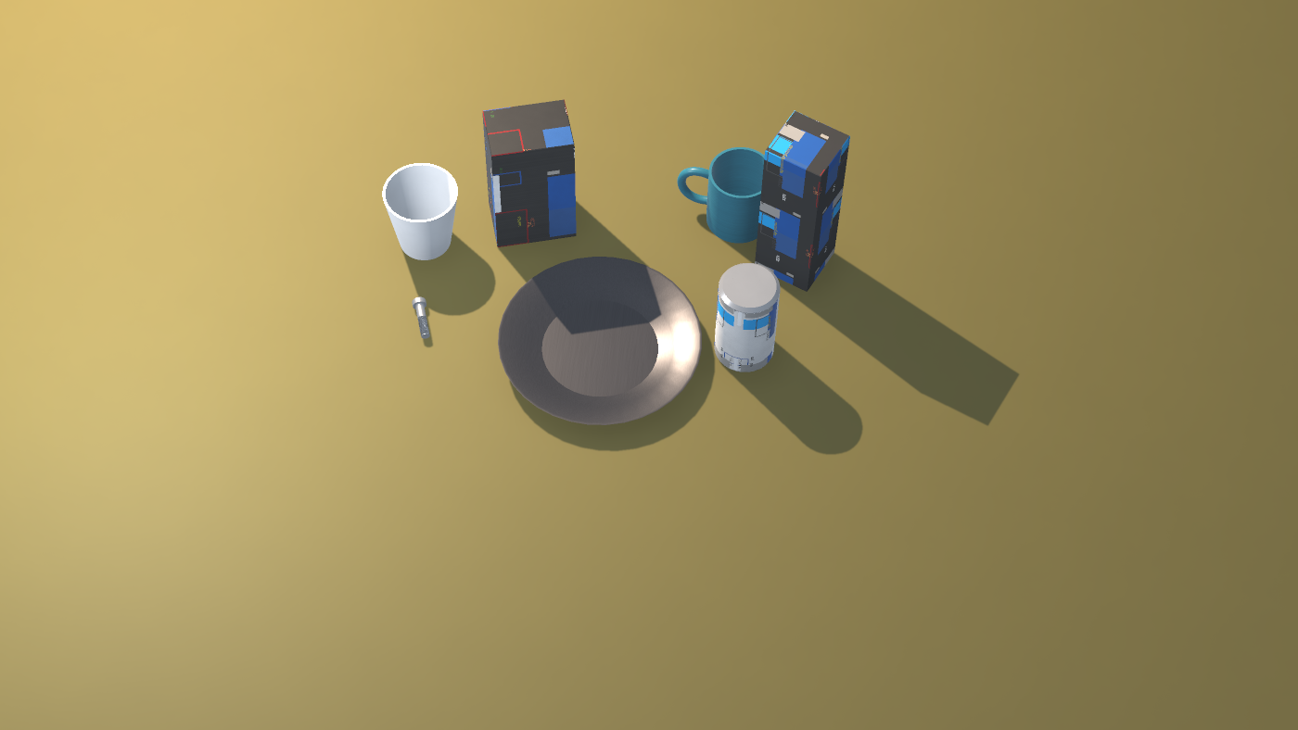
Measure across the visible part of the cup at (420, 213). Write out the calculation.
Physical size ~ 10.9 cm
Opposite edges: (420, 163), (420, 259)
Size in the image = 259 - 163 = 96 px
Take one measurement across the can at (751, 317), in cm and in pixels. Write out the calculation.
Physical size ~ 6.4 cm
Opposite edges: (717, 314), (776, 320)
Size in the image = sqrt((776 - 717)**2 + (320 - 314)**2) = 59 px
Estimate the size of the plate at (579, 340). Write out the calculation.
Physical size ~ 22.4 cm
Opposite edges: (498, 340), (701, 340)
Size in the image = 701 - 498 = 203 px
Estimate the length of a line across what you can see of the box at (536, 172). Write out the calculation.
Physical size ~ 9.7 cm
Opposite edges: (487, 179), (574, 167)
Size in the image = sqrt((574 - 487)**2 + (179 - 167)**2) = 88 px
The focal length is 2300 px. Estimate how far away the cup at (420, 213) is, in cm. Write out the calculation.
Depth = focal length * physical size / size in the image = 2300 * 10.9 / 96 = 261.1 cm
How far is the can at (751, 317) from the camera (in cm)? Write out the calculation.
Depth = focal length * physical size / size in the image = 2300 * 6.4 / 59 = 249.5 cm
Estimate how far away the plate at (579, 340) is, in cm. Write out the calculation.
Depth = focal length * physical size / size in the image = 2300 * 22.4 / 203 = 253.8 cm
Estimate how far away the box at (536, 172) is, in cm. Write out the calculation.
Depth = focal length * physical size / size in the image = 2300 * 9.7 / 88 = 253.5 cm
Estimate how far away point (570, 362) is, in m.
2.541
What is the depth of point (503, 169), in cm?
251.6
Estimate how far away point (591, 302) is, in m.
2.587
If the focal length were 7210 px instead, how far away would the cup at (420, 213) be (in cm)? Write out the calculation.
Depth = focal length * physical size / size in the image = 7210 * 10.9 / 96 = 818.6 cm
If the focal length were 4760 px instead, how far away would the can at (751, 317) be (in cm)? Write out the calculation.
Depth = focal length * physical size / size in the image = 4760 * 6.4 / 59 = 516.3 cm
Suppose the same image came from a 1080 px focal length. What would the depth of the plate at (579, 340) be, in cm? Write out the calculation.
Depth = focal length * physical size / size in the image = 1080 * 22.4 / 203 = 119.2 cm
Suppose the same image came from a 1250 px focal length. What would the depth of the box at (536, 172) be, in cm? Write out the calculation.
Depth = focal length * physical size / size in the image = 1250 * 9.7 / 88 = 137.8 cm
